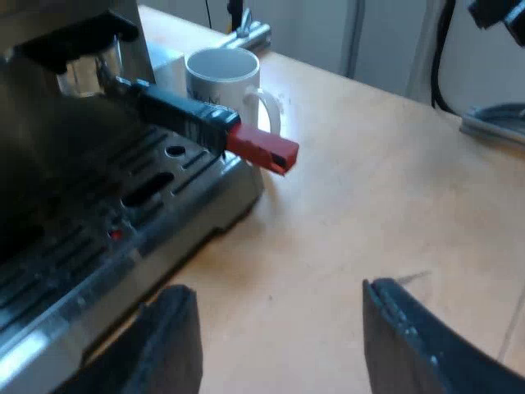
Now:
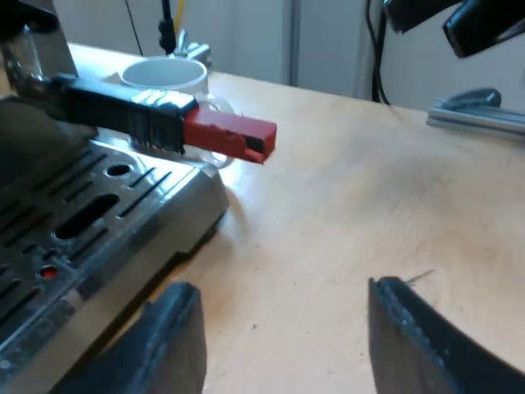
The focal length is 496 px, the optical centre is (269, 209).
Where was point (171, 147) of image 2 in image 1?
[216, 151]
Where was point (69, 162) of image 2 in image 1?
[136, 139]
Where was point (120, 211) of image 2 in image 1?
[174, 189]
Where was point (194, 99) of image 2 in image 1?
[238, 114]
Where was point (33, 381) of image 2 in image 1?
[98, 315]
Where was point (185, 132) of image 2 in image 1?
[228, 143]
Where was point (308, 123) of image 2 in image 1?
[348, 117]
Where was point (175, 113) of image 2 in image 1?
[221, 127]
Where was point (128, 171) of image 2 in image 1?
[183, 152]
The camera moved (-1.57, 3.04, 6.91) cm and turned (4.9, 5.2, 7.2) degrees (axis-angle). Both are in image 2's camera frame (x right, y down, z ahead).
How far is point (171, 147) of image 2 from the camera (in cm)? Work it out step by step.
In image 1: (216, 151)
Lens distortion: small
With the camera's turn undone = (216, 151) rotated by (-4.9, -5.2, -7.2) degrees = (166, 203)
Shift in y = 203 - 147 = 56 px
Pixels from centre = 203 - 209 = -6 px
Depth = (focal length * move down - pixels from centre * move ahead) / shift = (496 * 3.04 - (-6) * 6.91) / 56 = (1507.84 - (-41.46)) / 56 = 1549.3 / 56 = 27.7 cm
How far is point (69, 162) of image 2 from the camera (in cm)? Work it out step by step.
In image 1: (136, 139)
Lens distortion: small
With the camera's turn undone = (136, 139) rotated by (-4.9, -5.2, -7.2) degrees = (82, 201)
Shift in y = 201 - 162 = 39 px
Pixels from centre = 201 - 209 = -8 px
Depth = (focal length * move down - pixels from centre * move ahead) / shift = (496 * 3.04 - (-8) * 6.91) / 39 = (1507.84 - (-55.28)) / 39 = 1563.12 / 39 = 40.1 cm
